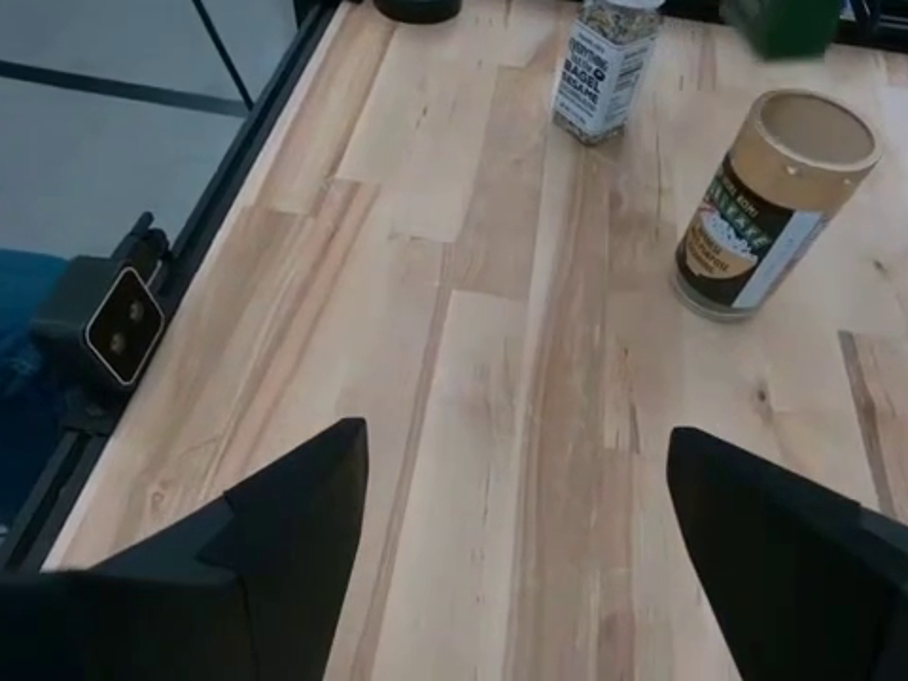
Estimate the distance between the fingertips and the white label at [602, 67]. About 0.34 m.
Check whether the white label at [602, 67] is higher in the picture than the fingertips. Yes.
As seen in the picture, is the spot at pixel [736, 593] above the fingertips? No.
